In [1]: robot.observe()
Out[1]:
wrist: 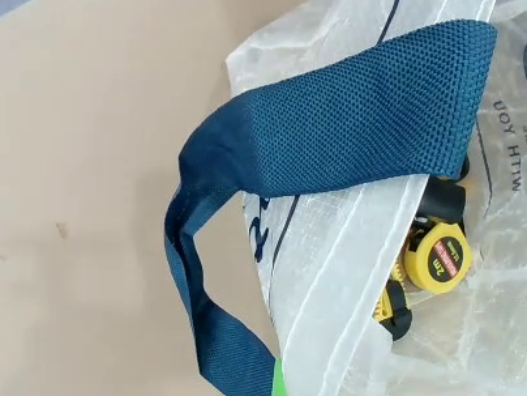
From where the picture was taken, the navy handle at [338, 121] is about 4.2 inches away.
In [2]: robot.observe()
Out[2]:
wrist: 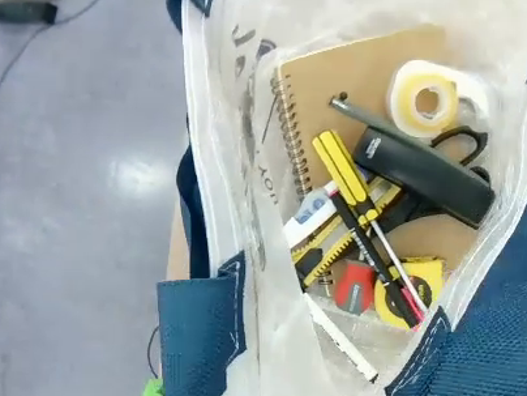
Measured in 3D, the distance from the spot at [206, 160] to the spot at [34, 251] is 60.8 inches.
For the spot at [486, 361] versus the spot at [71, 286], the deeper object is the spot at [71, 286].
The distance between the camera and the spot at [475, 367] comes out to 3.4 inches.
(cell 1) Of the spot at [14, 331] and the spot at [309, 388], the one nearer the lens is the spot at [309, 388].
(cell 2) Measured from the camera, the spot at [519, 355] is 3.4 inches away.
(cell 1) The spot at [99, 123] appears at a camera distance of 11.9 inches.
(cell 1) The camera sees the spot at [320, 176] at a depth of 4.4 inches.
